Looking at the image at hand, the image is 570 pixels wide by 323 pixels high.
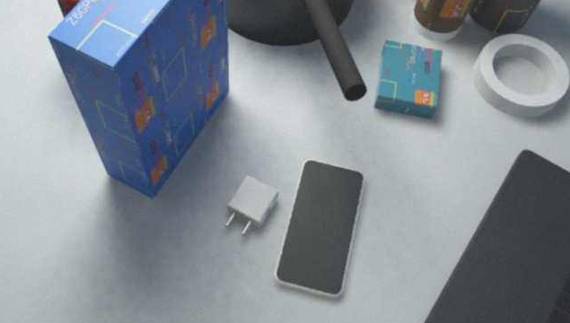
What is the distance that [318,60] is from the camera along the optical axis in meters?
0.73

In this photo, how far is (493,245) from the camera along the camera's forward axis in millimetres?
614

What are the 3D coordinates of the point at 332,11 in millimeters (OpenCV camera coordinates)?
(57, -180, 706)

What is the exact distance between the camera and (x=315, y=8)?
60.4 cm

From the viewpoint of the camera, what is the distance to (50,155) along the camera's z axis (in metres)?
0.64

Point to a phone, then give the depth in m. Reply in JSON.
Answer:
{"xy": [320, 229], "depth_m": 0.612}

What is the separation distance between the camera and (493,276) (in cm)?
59.8

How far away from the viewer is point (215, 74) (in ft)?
2.05

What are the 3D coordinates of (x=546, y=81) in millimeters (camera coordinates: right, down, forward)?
(320, -99, 735)

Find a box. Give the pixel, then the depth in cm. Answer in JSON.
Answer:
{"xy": [408, 79], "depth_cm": 68.9}

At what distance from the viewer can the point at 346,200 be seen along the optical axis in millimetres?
630

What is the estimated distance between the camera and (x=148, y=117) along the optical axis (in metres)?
0.52
